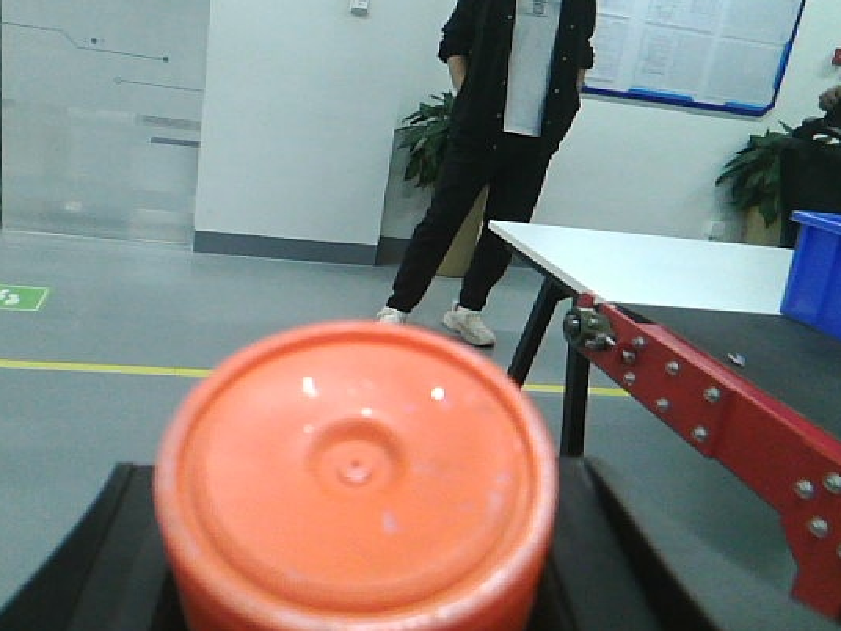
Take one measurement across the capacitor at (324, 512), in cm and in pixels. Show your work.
Physical size ≈ 4.3 cm
Endpoints: (156, 512), (554, 512)
Size in pixels = 554 − 156 = 398 px
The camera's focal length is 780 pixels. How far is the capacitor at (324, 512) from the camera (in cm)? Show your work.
Depth = focal length × physical size ÷ size in pixels = 780 × 4.3 ÷ 398 = 8.4 cm
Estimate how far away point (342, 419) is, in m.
0.090
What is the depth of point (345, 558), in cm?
7.8
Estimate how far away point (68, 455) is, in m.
1.987
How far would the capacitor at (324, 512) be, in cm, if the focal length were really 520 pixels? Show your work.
Depth = focal length × physical size ÷ size in pixels = 520 × 4.3 ÷ 398 = 5.6 cm
